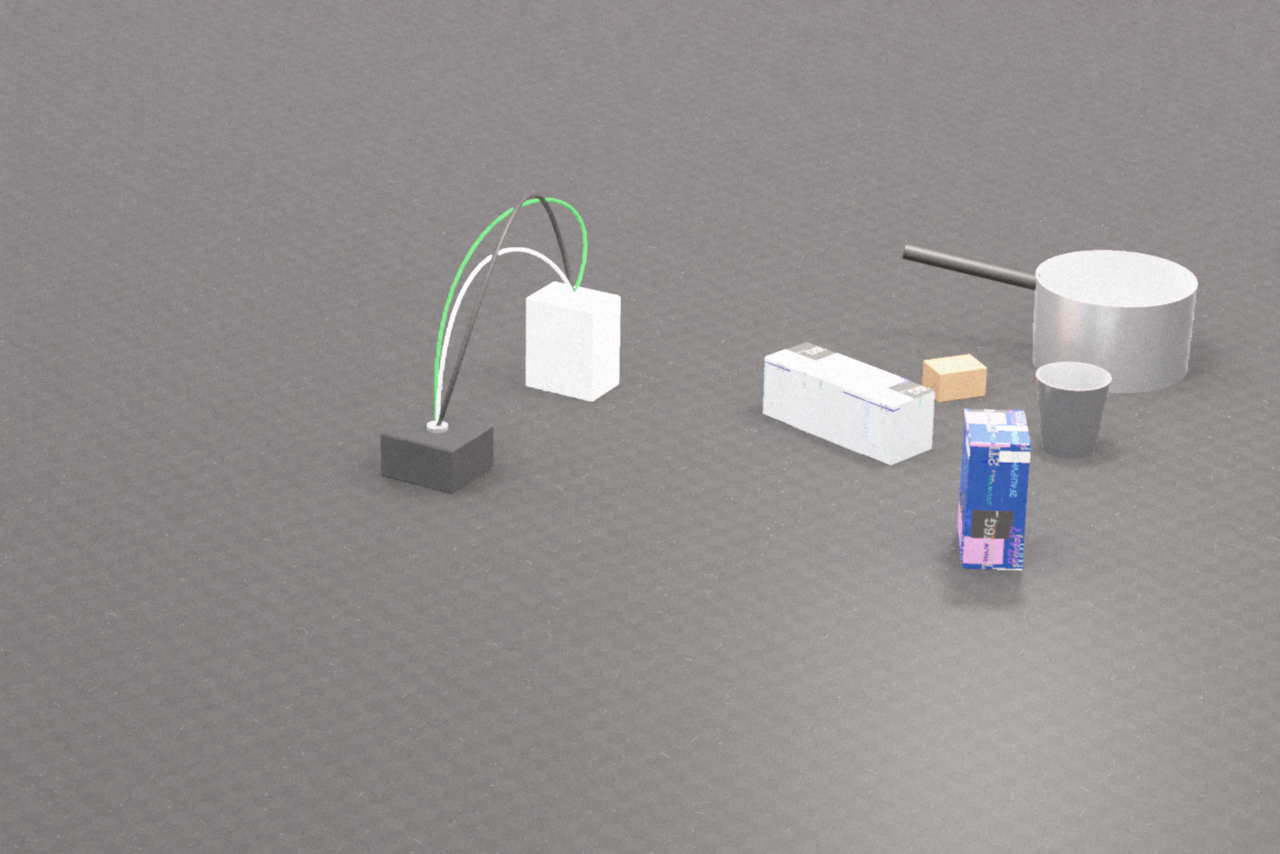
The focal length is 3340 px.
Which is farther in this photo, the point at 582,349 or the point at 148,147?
the point at 148,147

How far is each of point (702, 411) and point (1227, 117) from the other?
1461 mm

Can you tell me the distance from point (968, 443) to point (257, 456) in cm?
85.0

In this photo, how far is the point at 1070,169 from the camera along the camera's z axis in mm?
4906

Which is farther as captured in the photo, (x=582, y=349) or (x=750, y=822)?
(x=582, y=349)

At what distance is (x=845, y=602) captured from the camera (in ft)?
11.69

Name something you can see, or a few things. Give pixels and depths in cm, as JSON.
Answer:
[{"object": "box", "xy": [993, 489], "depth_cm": 360.6}, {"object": "cup", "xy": [1071, 407], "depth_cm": 389.0}]

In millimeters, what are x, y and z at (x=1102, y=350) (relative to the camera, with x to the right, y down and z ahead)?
(567, -94, 4095)

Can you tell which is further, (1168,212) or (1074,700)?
(1168,212)

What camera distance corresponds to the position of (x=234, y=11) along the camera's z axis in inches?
220.26

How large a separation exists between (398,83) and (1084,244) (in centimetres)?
121.0

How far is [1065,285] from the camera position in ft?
13.94

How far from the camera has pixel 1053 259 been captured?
4219mm

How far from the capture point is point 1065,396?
3.88 m

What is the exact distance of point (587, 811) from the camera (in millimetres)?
3142

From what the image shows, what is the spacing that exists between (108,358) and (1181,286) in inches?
53.06

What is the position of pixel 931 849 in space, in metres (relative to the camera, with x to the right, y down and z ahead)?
(0.269, 0.391, 3.088)

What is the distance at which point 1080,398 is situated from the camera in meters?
3.88
